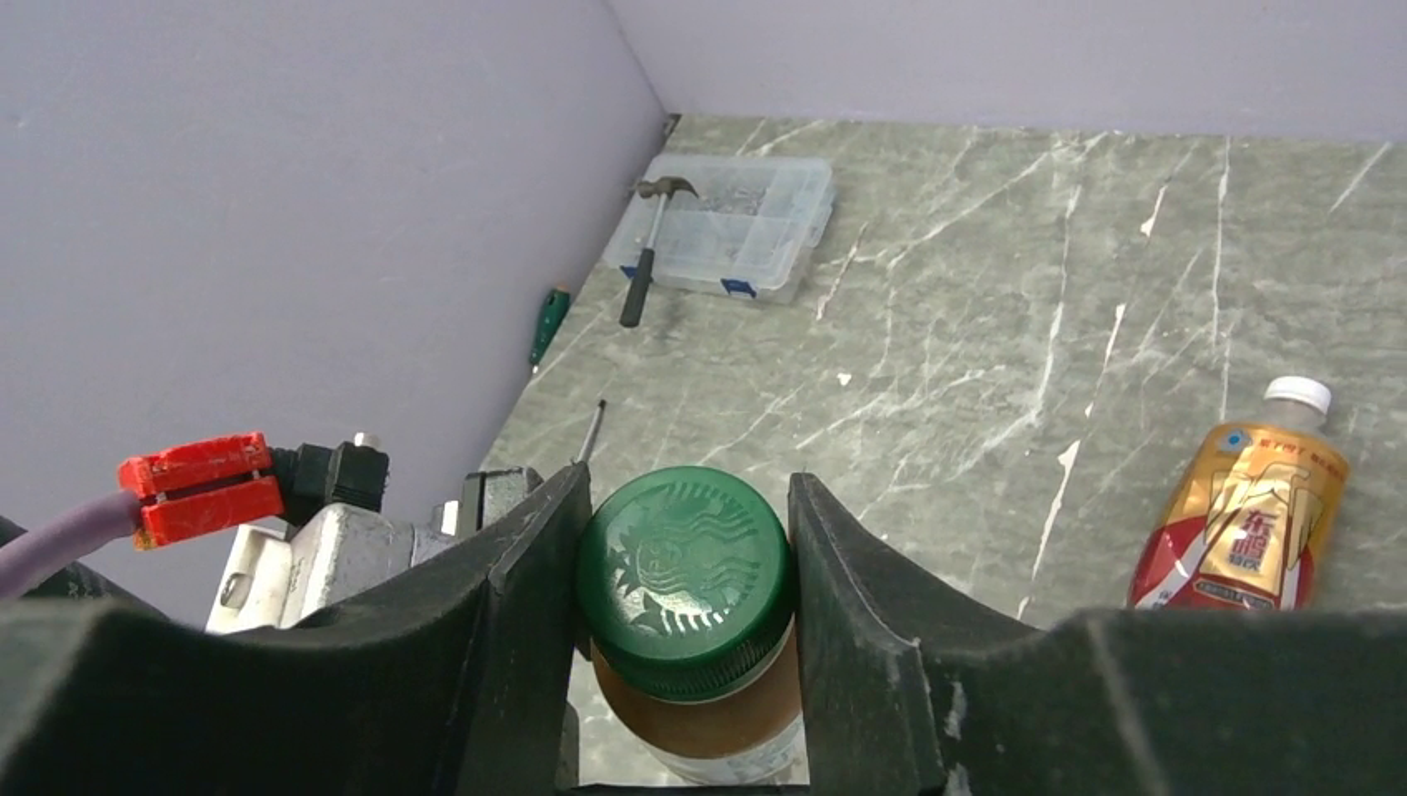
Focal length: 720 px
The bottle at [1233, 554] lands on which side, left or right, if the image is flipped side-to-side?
left
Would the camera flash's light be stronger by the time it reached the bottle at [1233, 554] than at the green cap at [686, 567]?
no
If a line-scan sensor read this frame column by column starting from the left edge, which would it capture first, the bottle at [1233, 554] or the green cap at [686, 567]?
the green cap
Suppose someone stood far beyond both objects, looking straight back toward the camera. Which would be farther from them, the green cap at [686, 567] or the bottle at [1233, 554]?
the green cap
